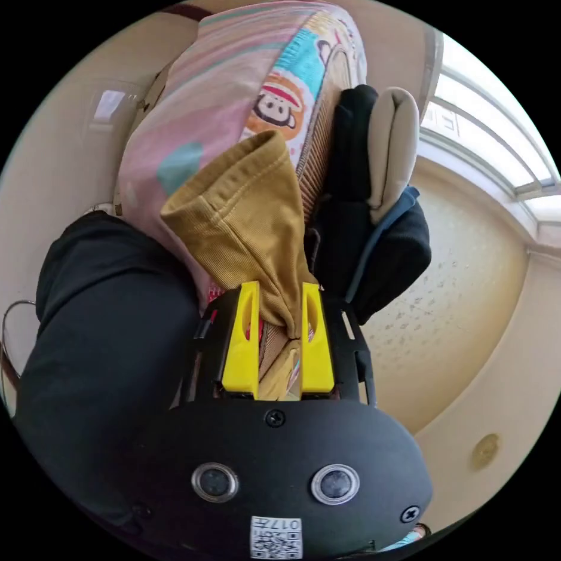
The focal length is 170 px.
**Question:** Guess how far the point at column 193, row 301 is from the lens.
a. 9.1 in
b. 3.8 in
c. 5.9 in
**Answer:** a

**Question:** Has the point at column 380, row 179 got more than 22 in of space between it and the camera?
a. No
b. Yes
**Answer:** a

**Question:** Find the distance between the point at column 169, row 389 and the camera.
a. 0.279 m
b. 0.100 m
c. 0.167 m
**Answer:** c

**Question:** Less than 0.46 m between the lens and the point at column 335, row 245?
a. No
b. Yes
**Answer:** b

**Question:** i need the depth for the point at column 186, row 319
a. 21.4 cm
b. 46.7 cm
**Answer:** a

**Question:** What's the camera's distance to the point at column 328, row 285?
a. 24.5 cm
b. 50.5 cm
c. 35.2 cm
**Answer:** c

